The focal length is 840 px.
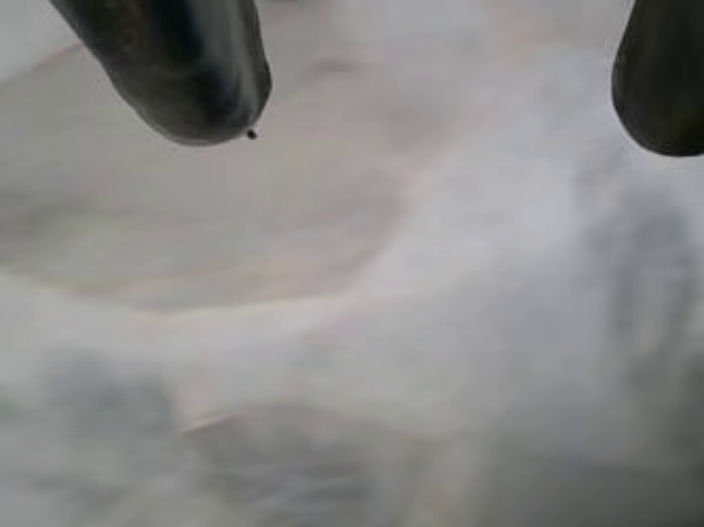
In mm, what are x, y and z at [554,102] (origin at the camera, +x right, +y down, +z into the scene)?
(156, -123, 621)

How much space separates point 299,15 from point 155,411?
1.024 feet

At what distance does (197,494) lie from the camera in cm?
67.1

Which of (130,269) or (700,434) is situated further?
(700,434)

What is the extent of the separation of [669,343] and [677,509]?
17.8 centimetres

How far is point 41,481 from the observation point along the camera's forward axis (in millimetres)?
659

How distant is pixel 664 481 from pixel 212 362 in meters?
0.424

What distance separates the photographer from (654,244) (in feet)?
2.183

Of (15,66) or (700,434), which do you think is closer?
(15,66)

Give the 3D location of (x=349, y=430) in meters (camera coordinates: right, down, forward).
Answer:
(0.000, 0.129, 0.671)

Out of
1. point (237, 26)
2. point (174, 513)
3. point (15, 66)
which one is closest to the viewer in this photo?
point (237, 26)

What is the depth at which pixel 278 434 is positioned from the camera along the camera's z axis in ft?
2.184

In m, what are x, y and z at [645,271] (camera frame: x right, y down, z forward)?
(0.243, 0.008, 0.672)

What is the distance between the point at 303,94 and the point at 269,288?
0.484ft

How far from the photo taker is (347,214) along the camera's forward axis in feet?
2.067

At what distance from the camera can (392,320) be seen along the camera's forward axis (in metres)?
0.653

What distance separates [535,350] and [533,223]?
0.349ft

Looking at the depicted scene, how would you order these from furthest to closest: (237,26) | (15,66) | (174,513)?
(174,513), (15,66), (237,26)

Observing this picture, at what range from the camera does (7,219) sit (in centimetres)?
61.1

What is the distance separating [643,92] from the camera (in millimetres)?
90

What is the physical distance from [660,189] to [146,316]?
0.411 metres

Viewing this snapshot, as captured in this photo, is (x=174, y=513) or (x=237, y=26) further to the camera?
(x=174, y=513)

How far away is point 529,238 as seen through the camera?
0.647m
